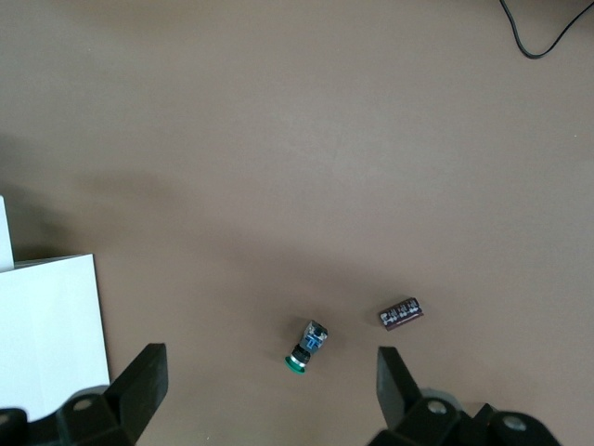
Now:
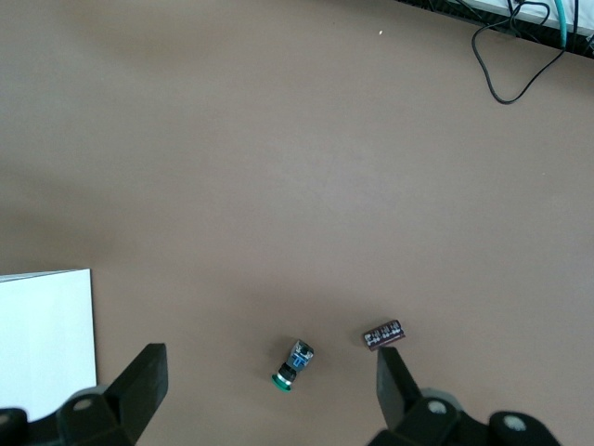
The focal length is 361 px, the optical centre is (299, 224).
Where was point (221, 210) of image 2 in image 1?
[225, 188]
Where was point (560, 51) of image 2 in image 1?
out of view
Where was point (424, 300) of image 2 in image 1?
[443, 276]
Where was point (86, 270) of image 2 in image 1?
[89, 256]
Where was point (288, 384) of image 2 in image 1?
[302, 366]
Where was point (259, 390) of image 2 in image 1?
[273, 372]
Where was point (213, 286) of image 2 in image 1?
[220, 268]
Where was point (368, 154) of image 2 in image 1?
[381, 122]
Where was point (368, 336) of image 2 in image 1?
[384, 316]
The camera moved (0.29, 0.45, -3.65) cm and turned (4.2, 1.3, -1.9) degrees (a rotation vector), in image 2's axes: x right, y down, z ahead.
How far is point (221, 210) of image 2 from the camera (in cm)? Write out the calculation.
In image 1: (225, 188)
Lens distortion: small
Corrected for the turn = (225, 188) rotated by (-4.2, -1.3, 1.9) degrees = (218, 212)
Shift in x = 218 - 221 = -3 px, too small to triangulate
Depth ≈ 61.9 cm
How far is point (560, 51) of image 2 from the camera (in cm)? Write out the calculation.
In image 1: out of view, so can't triangulate
Depth ≈ 57.4 cm
